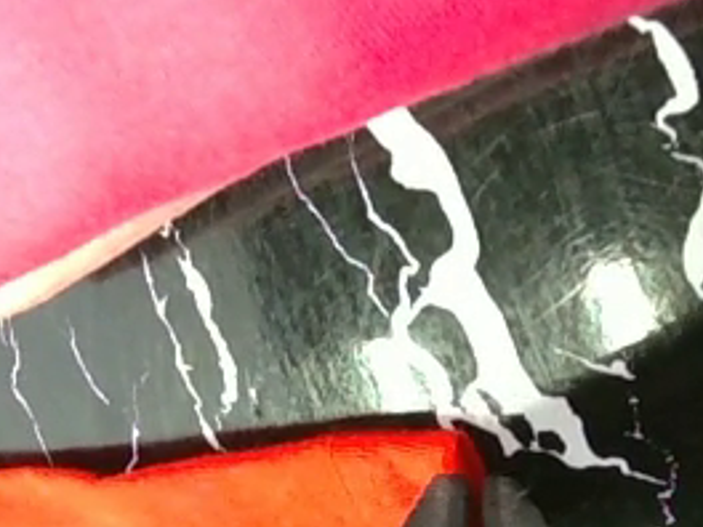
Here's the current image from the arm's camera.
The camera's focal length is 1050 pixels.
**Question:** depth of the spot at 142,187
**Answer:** 0.098 m

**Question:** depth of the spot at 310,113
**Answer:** 0.084 m

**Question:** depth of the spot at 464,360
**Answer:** 0.146 m

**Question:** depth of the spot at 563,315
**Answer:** 0.133 m

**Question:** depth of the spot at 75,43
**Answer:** 0.087 m

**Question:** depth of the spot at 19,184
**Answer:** 0.103 m

